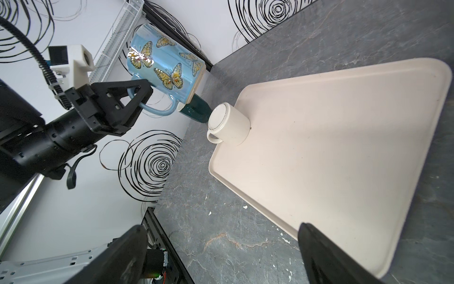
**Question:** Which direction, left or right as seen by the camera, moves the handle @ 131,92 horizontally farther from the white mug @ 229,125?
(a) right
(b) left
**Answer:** (b)

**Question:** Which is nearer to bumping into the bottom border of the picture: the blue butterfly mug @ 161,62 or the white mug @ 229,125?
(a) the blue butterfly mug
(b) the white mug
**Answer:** (b)

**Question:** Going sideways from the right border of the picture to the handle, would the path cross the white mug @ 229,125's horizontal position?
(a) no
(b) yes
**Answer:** (b)

